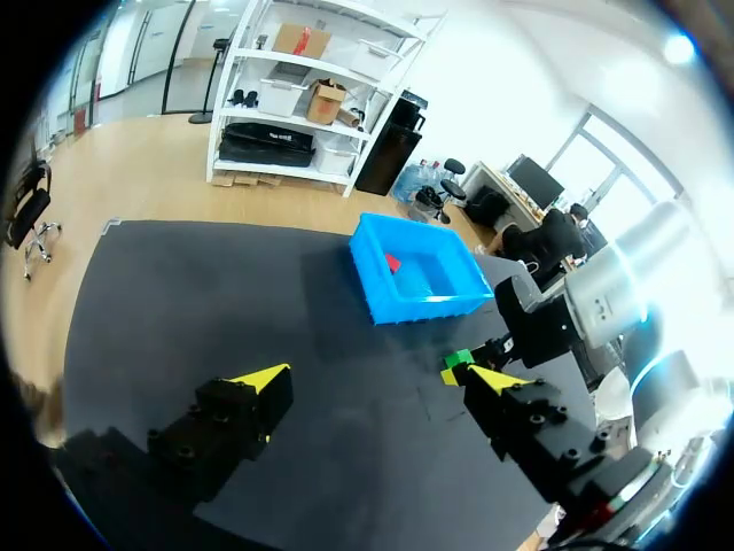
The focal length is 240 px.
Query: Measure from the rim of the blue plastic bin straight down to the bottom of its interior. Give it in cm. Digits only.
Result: 6.8
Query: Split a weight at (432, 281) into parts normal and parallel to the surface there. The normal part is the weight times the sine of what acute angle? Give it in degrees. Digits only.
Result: 89
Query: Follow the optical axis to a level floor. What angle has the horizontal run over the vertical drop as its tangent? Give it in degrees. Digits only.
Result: 47
